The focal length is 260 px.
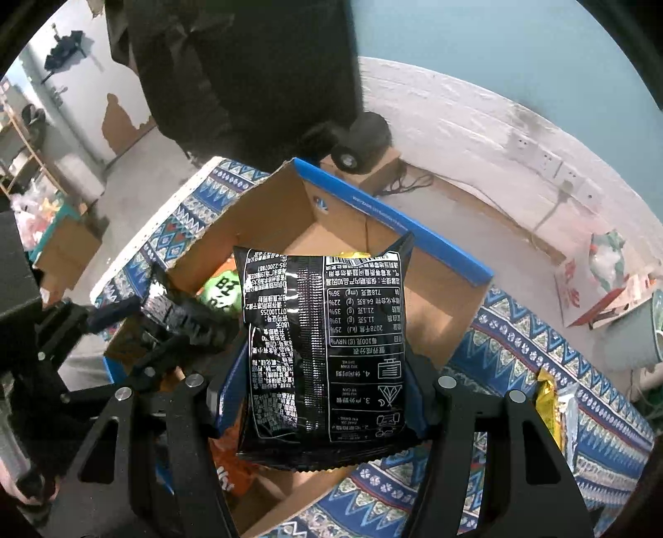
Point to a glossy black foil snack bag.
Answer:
(327, 348)

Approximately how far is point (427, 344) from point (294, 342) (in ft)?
0.66

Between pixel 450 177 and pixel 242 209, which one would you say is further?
pixel 450 177

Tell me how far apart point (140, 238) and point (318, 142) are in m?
0.58

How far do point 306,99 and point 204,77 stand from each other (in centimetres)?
30.1

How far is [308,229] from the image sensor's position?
0.34 m

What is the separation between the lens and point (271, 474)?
0.20 metres

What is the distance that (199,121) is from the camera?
50.6 centimetres

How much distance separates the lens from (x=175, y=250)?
0.38m

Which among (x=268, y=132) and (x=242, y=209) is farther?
(x=268, y=132)

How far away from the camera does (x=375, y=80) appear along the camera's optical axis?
63.6 centimetres

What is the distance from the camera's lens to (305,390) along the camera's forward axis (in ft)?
0.29

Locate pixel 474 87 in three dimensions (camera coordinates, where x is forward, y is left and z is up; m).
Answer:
(0.451, -0.399, 0.470)

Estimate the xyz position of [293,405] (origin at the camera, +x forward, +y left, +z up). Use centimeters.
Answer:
(8.7, 1.1, -5.3)

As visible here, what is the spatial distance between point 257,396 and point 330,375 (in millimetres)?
30

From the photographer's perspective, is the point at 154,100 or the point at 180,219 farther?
the point at 154,100

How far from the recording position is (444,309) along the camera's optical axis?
0.821 feet

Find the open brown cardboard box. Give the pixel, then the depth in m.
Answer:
(448, 315), 0.254 m

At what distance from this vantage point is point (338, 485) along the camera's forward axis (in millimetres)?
188
